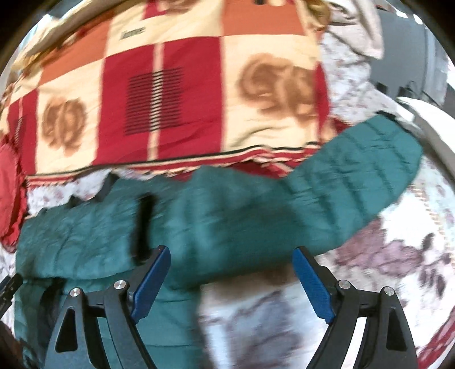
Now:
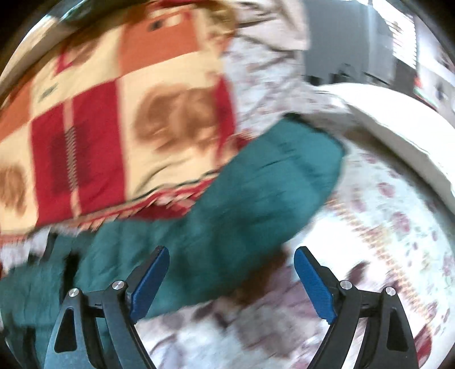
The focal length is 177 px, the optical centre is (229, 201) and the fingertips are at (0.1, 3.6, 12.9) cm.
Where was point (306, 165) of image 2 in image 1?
[398, 154]
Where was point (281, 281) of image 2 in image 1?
[372, 243]
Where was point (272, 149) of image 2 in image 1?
[374, 135]
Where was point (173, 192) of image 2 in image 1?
[272, 154]
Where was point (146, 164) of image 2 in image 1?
[246, 121]
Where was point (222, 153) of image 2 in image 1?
[323, 129]
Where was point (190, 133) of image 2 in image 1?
[292, 105]
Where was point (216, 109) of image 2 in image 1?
[314, 90]
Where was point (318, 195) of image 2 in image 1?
[406, 178]
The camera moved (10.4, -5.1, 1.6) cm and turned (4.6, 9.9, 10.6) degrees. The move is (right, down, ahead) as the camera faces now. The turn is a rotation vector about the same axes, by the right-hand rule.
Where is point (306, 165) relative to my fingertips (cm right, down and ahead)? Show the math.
Match in image 1: (398, 154)
Lens distortion: too large to triangulate
Depth ~ 17.0 cm
Right of the camera ~ 8.1 cm
Down from the camera ~ -3.8 cm
From the fingertips = (right, down, depth) - fingertips = (8.1, -3.8, 17.0) - (0.1, 3.6, 12.9) = (8.0, -7.4, 4.1) cm
Between the fingers? no
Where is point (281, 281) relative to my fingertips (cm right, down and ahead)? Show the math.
Match in image 1: (372, 243)
Lens distortion: too large to triangulate
Depth ~ 17.6 cm
Right of the camera ~ 5.8 cm
Down from the camera ~ 8.9 cm
From the fingertips = (right, down, depth) - fingertips = (5.8, 8.9, 17.6) - (0.1, 3.6, 12.9) = (5.7, 5.3, 4.7) cm
Between the fingers? no
